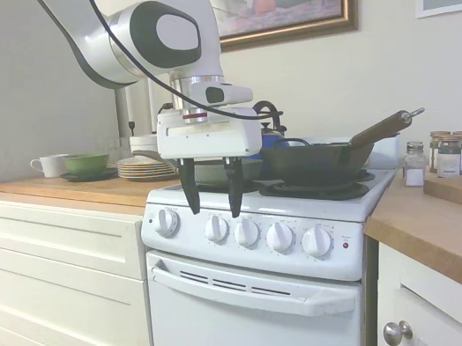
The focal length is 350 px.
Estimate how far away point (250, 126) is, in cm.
51.5
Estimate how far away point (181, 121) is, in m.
0.58
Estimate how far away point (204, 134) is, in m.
0.55
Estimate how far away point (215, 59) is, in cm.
54.3
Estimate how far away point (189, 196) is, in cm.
60.5
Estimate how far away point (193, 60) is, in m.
0.50
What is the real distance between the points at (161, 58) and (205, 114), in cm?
12.0
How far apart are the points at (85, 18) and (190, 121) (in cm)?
20.5
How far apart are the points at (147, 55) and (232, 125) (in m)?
0.15
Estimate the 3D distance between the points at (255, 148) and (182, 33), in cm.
18.7
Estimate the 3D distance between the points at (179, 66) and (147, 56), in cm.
5.0
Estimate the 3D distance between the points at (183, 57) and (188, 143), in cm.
15.0
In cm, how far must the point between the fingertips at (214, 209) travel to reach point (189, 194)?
5.4
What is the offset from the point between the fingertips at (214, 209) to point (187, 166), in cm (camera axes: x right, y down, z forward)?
-4.7, -7.3, 0.5
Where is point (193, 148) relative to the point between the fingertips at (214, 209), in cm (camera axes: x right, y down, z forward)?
-3.2, -10.3, -2.2
